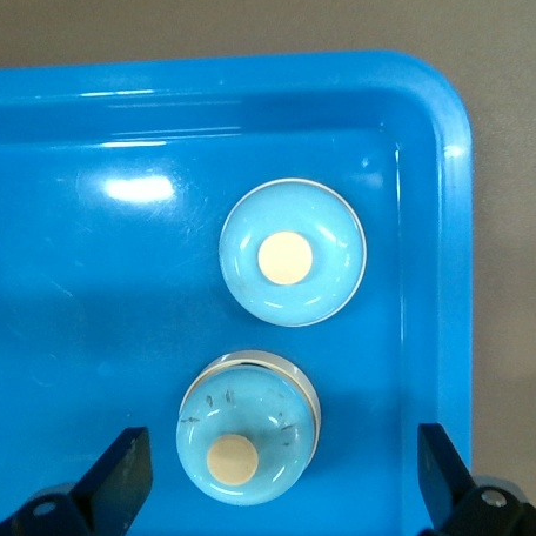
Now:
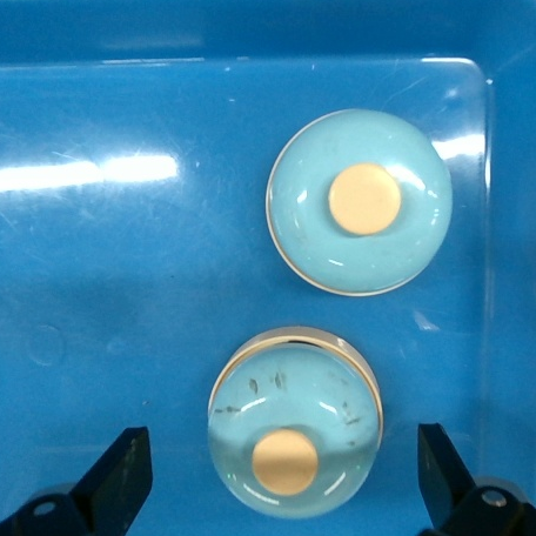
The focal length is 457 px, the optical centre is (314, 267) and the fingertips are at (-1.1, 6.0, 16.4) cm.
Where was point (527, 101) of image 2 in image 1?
[420, 171]
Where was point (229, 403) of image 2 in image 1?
[191, 415]
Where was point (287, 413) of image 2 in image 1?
[234, 422]
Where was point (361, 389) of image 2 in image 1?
[295, 401]
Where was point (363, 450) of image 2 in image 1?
[298, 448]
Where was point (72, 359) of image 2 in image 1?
[68, 380]
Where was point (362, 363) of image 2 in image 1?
[302, 379]
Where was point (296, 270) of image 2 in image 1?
[245, 308]
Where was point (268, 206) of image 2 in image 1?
[219, 257]
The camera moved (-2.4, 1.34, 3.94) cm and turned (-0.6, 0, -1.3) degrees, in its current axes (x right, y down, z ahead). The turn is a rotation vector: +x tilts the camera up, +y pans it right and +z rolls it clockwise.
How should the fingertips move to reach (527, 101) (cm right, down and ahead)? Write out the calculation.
Match in image 1: (420, 171)
Lens distortion: small
Corrected for the turn = (420, 171) rotated by (0.6, 0, 1.3) degrees = (422, 168)
Disparity in x = 422 − 527 = -105 px
Pixels from centre = 422 − 314 = 108 px
Depth = (focal length × move right − pixels from centre × move ahead) / disparity = (457 × (-2.4) − 108 × 3.94) / (-105) = (-1096.8 − 425.52) / (-105) = -1522.32 / (-105) = 14.5 cm
Right of the camera = (x − centre x) × depth / focal length = (527 − 314) × 14.5 / 457 = 6.8 cm
Down from the camera = (y − centre y) × depth / focal length = (101 − 267) × 14.5 / 457 = -5.3 cm
From the fingertips = (right, down, depth) − fingertips = (6.8, -5.3, 14.5) − (-1.1, 6.0, 16.4) = (7.9, -11.3, -1.9) cm
Between the fingers? no
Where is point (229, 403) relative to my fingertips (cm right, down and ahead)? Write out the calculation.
Match in image 1: (191, 415)
Lens distortion: small
Corrected for the turn = (191, 415) rotated by (0.6, 0, 1.3) degrees = (188, 407)
Disparity in x = 188 − 229 = -41 px
Pixels from centre = 188 − 314 = -126 px
Depth = (focal length × move right − pixels from centre × move ahead) / disparity = (457 × (-2.4) − (-126) × 3.94) / (-41) = (-1096.8 − (-496.44)) / (-41) = -600.36 / (-41) = 14.6 cm
Right of the camera = (x − centre x) × depth / focal length = (229 − 314) × 14.6 / 457 = -2.7 cm
Down from the camera = (y − centre y) × depth / focal length = (403 − 267) × 14.6 / 457 = 4.3 cm
From the fingertips = (right, down, depth) − fingertips = (-2.7, 4.3, 14.6) − (-1.1, 6.0, 16.4) = (-1.6, -1.7, -1.8) cm
Between the fingers? maybe
